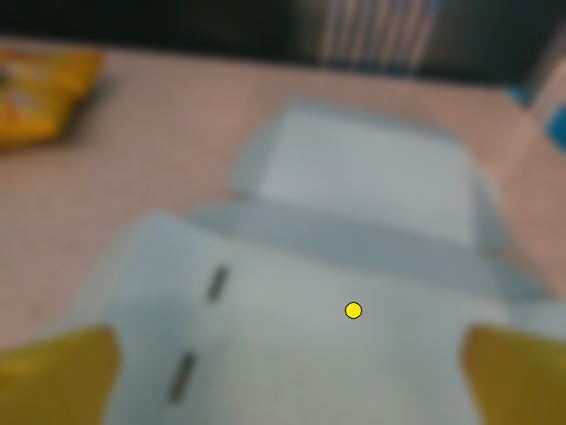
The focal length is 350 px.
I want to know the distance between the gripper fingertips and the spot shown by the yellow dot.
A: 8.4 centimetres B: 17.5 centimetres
A
